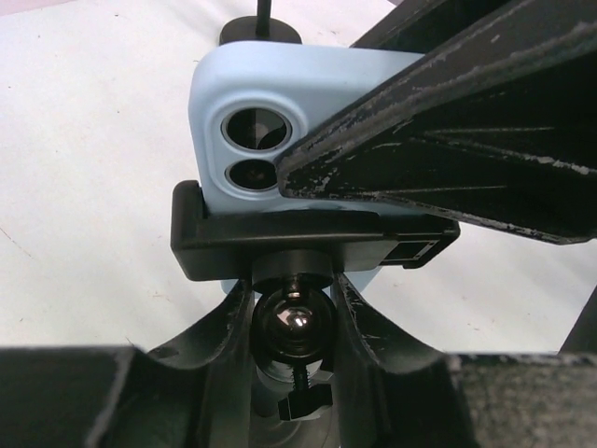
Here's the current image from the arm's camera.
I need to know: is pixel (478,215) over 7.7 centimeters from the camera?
yes
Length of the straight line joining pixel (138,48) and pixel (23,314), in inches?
14.0 inches
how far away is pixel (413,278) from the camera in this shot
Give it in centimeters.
33.7 centimeters
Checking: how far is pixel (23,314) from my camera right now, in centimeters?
27.2 centimeters
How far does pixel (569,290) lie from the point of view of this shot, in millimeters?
355 millimeters
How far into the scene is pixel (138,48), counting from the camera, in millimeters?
468 millimeters
